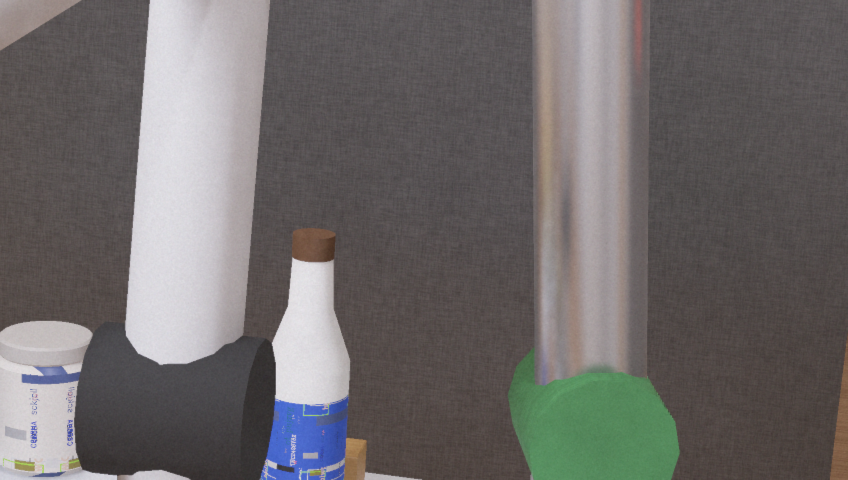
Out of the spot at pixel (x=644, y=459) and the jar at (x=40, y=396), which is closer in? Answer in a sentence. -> In the comparison between the spot at pixel (x=644, y=459) and the jar at (x=40, y=396), the closer to the camera is the spot at pixel (x=644, y=459).
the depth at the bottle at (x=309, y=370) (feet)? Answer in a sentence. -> The bottle at (x=309, y=370) is at a depth of 4.4 ft.
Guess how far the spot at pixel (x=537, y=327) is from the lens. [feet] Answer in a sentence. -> The depth of the spot at pixel (x=537, y=327) is 4.2 ft.
